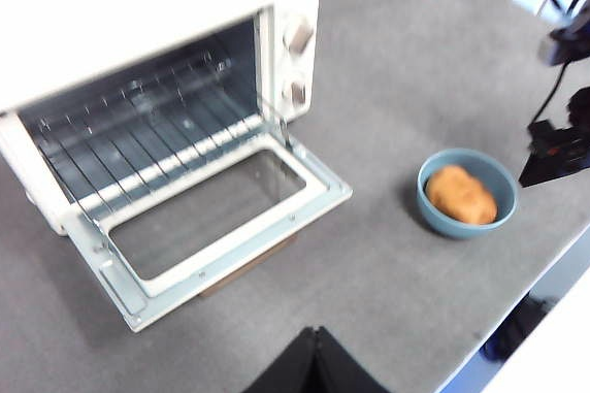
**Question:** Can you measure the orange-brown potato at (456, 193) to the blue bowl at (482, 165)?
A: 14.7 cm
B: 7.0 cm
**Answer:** B: 7.0 cm

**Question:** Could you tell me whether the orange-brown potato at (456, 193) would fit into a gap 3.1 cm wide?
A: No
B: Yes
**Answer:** A: No

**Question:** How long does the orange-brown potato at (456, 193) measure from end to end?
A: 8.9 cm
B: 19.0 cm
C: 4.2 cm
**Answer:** A: 8.9 cm

